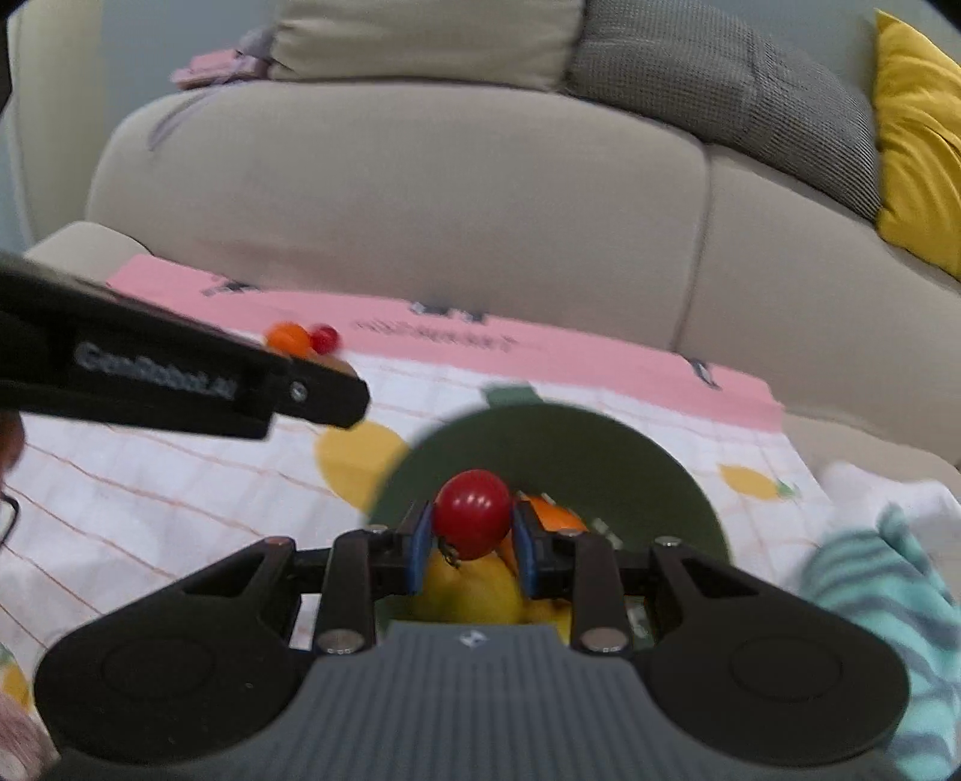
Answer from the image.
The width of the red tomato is 0.027 m.
